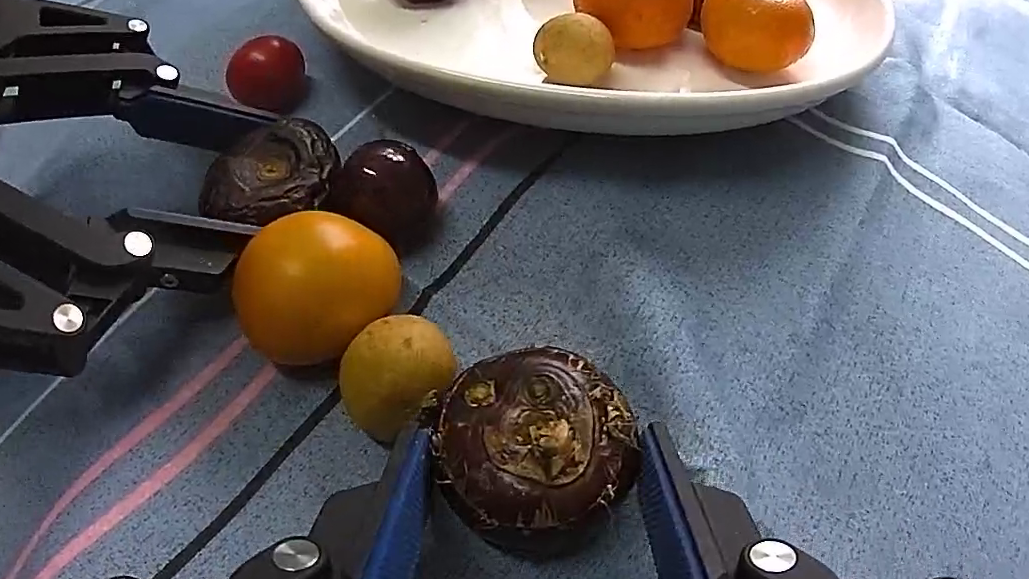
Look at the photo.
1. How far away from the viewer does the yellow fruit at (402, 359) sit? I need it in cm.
about 13.0 cm
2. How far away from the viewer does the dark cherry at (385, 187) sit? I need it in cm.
about 15.9 cm
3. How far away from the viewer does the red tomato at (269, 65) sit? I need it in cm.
about 20.0 cm
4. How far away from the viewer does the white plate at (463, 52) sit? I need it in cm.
about 22.2 cm
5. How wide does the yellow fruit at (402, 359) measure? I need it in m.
about 0.021 m
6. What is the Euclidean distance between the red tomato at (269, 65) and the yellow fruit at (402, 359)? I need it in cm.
about 13.8 cm
